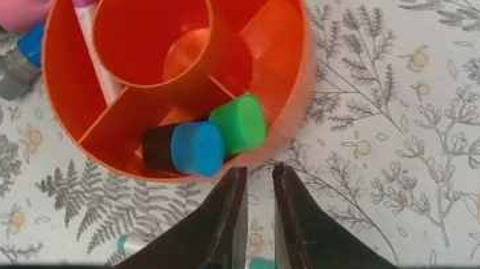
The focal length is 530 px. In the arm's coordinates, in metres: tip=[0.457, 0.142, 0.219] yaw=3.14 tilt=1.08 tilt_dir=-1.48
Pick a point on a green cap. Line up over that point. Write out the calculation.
Green cap: pixel (242, 121)
Going straight down, the gripper lands at: (316, 200)
Error right in the picture ~ -0.025 m
Error up in the picture ~ 0.033 m
Picture right, in the arm's axes = (cos(yaw), sin(yaw)) = (cos(3.14), sin(3.14)) = (-1.000, 0.002)
Picture up, in the arm's axes = (-sin(yaw), cos(yaw)) = (-0.002, -1.000)
Move = error right * picture right + error up * picture up = -0.025 * (-1.000, 0.002) + 0.033 * (-0.002, -1.000) = (0.025, -0.033) m
New position = tip + move = (0.457, 0.142) + (0.025, -0.033) = (0.482, 0.109) m
Distance to move = sqrt(0.025**2 + (-0.033)**2) = 0.041 m
Lined up to begin with (within 0.02 m)? 0.041 >= 0.02, so no
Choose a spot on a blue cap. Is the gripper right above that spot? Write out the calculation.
Blue cap: pixel (198, 148)
Going straight down, the gripper lands at: (316, 200)
Error right in the picture ~ -0.045 m
Error up in the picture ~ 0.021 m
Picture right, in the arm's axes = (cos(yaw), sin(yaw)) = (cos(3.14), sin(3.14)) = (-1.000, 0.002)
Picture up, in the arm's axes = (-sin(yaw), cos(yaw)) = (-0.002, -1.000)
Move = error right * picture right + error up * picture up = -0.045 * (-1.000, 0.002) + 0.021 * (-0.002, -1.000) = (0.045, -0.021) m
New position = tip + move = (0.457, 0.142) + (0.045, -0.021) = (0.502, 0.121) m
Distance to move = sqrt(0.045**2 + (-0.021)**2) = 0.050 m
Lined up (within 0.02 m)? 0.050 >= 0.02, so no
